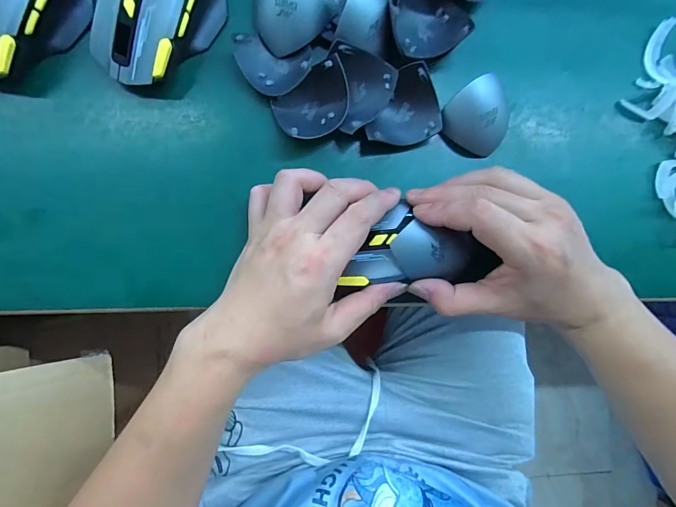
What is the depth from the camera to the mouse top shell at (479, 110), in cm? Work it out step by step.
Edge pixels: (483, 74), (483, 157)
Physical size across the line of sight ≈ 6.7 cm
Apparent size = 157 − 74 = 83 px
Focal length ≈ 370 px
Distance from the camera = focal length × physical size ÷ apparent size = 370 × 6.7 ÷ 83 = 29.9 cm
